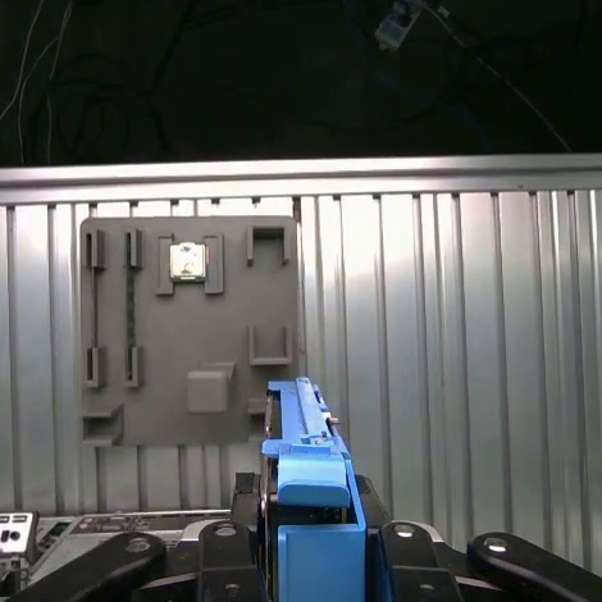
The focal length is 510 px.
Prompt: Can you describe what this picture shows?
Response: A black robot gripper holds a blue plastic part in front of a ribbed metal surface, where a grey plate with raised slots and holders is placed.

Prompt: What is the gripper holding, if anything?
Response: A blue plastic part

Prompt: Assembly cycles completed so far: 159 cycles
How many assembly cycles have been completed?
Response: 159 cycles

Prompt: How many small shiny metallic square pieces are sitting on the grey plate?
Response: There is one shiny square piece on the plate.

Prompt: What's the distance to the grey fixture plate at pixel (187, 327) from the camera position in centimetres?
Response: 48 centimetres

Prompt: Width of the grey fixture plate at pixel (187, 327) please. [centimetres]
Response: 20 centimetres

